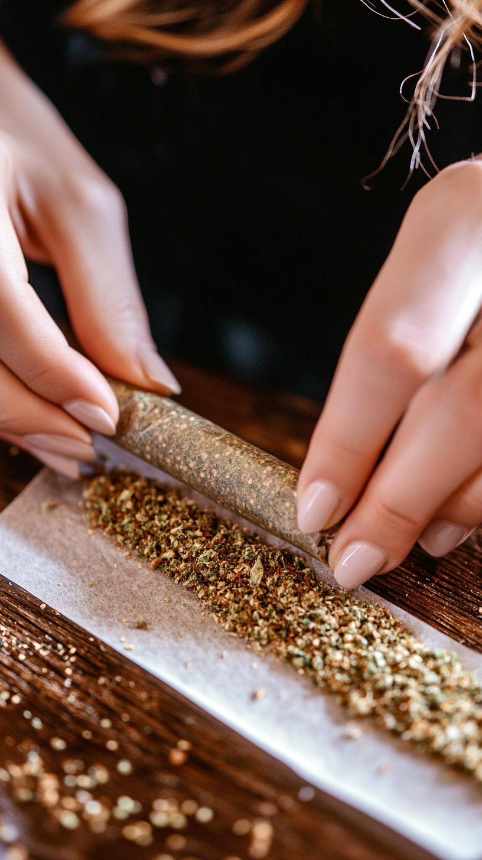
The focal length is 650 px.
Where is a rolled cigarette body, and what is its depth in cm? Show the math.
Position in the image: (214, 463)
Edges: (109, 381), (329, 541)
Apparent span = √((329 − 109)² + (541 − 381)²) = 272 px
Real span ≈ 6.0 cm
Distance from the camera = focal length × real span ÷ apparent span = 650 × 6.0 ÷ 272 = 14.3 cm
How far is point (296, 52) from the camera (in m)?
0.175
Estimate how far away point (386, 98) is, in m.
0.167
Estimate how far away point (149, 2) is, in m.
0.183
